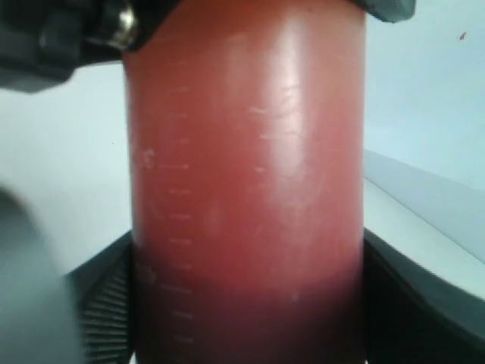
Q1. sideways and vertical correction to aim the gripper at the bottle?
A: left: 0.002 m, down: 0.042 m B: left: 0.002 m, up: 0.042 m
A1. B: left: 0.002 m, up: 0.042 m

